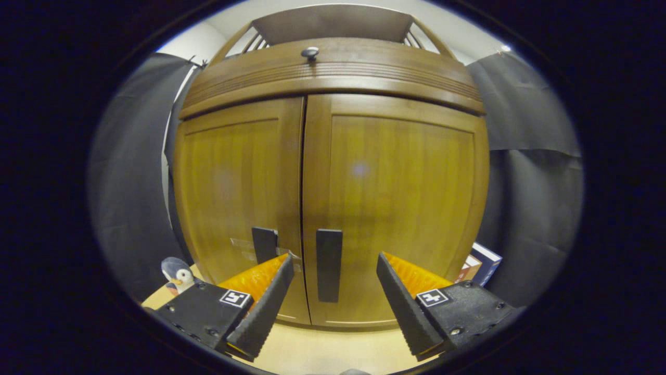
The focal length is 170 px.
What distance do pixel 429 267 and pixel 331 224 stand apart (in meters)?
0.180

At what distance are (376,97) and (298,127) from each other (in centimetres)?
10.7

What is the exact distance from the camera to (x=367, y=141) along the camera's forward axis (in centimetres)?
18.3

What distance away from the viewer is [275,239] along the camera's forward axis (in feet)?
0.598

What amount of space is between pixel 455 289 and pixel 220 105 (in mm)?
359

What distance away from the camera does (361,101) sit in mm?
174

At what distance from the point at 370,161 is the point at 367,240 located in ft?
0.374

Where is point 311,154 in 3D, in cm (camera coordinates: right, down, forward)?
(-2.7, -5.0, 19.1)

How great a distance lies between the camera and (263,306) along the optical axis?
0.066m

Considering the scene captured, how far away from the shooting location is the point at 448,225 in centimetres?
19.1

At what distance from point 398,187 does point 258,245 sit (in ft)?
0.623

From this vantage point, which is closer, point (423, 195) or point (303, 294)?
point (423, 195)

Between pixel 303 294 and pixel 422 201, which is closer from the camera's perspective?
pixel 422 201

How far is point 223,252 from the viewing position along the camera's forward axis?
230 millimetres

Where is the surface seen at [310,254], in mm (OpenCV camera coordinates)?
(-33, 101, 215)

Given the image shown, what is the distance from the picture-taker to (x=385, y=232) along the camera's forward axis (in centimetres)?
20.1

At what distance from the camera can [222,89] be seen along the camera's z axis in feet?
0.578

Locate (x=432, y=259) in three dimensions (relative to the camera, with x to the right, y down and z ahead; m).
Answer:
(0.151, 0.119, 0.203)

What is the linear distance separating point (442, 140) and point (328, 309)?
37.1cm

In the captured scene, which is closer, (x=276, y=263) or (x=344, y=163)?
(x=276, y=263)

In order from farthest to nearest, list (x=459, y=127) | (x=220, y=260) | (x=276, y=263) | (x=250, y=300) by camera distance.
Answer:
(x=220, y=260) → (x=459, y=127) → (x=276, y=263) → (x=250, y=300)

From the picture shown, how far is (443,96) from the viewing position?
6.30 inches

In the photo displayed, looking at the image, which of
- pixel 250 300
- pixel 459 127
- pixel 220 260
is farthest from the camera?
pixel 220 260
